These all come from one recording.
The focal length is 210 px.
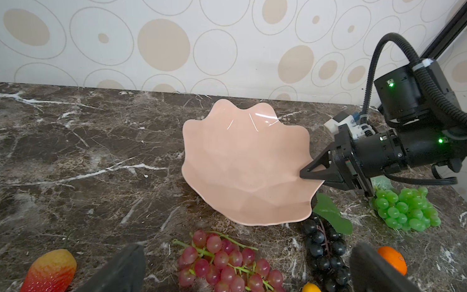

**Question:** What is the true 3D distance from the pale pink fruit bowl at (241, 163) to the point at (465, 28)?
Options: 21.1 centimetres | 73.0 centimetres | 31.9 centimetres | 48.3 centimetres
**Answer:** 73.0 centimetres

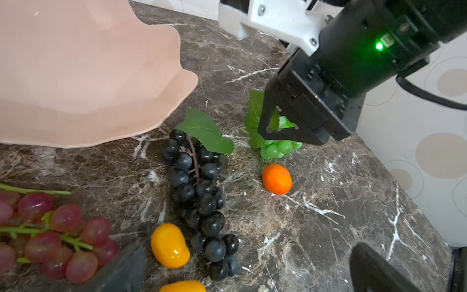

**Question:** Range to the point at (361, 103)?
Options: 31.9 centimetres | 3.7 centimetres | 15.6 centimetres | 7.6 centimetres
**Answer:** 15.6 centimetres

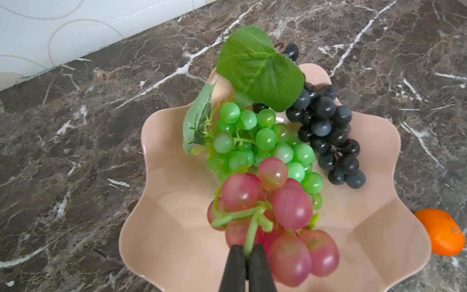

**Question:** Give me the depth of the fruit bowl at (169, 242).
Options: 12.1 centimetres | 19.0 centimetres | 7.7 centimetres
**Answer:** 19.0 centimetres

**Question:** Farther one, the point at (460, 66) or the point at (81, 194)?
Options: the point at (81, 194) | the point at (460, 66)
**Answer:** the point at (460, 66)

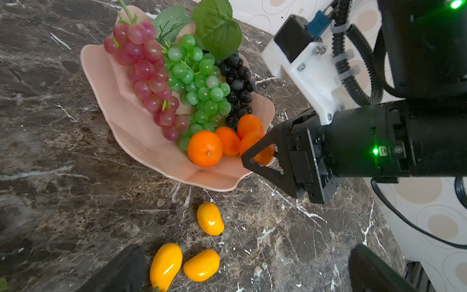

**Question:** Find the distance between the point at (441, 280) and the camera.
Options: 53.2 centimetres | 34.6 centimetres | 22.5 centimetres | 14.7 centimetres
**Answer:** 53.2 centimetres

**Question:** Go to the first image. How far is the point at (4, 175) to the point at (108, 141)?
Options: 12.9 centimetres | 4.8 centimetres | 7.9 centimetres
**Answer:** 12.9 centimetres

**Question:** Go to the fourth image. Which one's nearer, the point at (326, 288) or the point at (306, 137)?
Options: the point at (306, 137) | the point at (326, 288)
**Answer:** the point at (306, 137)

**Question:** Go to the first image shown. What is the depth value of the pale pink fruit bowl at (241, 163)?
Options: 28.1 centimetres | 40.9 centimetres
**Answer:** 40.9 centimetres

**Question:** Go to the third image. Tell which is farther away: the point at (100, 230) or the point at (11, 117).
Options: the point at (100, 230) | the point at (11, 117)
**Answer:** the point at (11, 117)

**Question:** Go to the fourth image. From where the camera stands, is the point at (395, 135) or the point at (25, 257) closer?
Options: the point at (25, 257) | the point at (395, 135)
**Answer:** the point at (395, 135)

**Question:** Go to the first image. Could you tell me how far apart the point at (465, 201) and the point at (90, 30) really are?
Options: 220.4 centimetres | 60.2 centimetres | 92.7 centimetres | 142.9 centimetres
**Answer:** 92.7 centimetres

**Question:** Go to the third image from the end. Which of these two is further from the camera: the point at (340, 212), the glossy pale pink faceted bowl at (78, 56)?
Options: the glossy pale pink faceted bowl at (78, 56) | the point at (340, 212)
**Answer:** the point at (340, 212)

